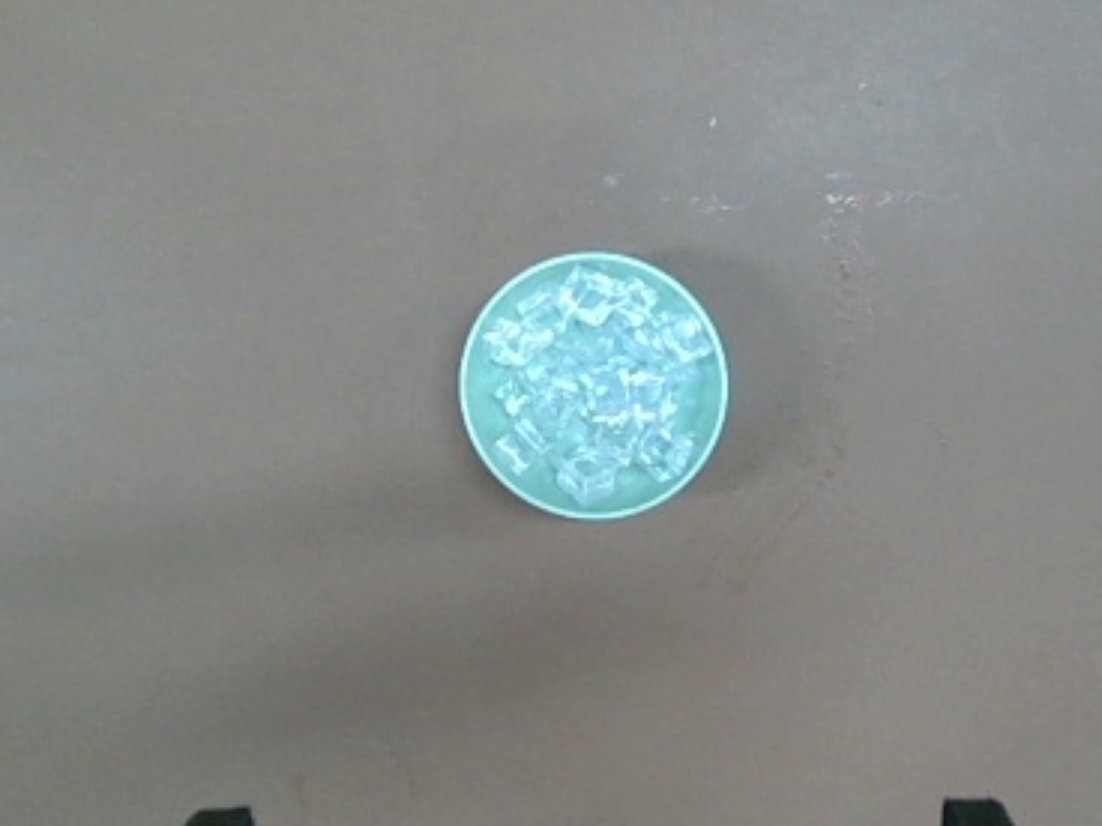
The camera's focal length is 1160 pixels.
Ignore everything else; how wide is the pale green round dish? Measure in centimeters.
13.6 cm
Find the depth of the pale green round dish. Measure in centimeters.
58.9 cm
